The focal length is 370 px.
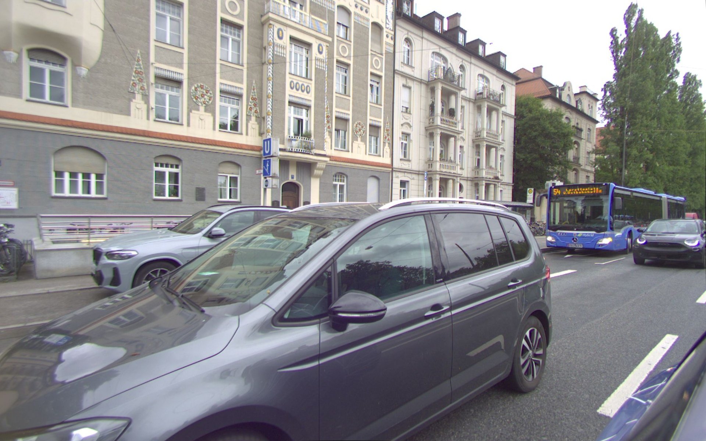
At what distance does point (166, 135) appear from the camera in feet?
59.0

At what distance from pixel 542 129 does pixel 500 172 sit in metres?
7.61

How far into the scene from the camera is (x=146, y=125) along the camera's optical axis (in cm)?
1752

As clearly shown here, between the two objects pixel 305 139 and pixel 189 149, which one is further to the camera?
pixel 305 139

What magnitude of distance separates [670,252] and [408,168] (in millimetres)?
19853

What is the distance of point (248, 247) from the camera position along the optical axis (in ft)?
9.60

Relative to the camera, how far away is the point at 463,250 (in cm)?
354

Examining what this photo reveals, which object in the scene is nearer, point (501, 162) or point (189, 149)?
point (189, 149)

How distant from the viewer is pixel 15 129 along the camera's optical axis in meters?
14.6

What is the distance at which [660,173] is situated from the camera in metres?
45.8

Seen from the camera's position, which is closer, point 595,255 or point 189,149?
point 595,255

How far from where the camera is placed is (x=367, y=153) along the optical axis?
88.7 ft

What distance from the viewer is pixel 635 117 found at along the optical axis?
42.6 metres

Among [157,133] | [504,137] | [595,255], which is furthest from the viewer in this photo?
[504,137]

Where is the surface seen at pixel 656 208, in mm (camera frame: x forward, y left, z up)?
(21249, -17941, 445)

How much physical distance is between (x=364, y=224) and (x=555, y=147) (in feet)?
166

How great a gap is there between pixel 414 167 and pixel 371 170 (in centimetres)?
511

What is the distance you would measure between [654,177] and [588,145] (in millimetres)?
18341

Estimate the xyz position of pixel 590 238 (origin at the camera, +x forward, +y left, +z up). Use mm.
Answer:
(14695, -9765, -857)

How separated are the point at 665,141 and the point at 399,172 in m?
38.7

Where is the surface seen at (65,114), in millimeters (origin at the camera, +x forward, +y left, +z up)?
(15546, 12039, 4183)

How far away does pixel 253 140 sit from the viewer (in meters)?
21.1

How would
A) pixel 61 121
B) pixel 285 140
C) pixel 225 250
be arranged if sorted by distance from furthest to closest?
1. pixel 285 140
2. pixel 61 121
3. pixel 225 250
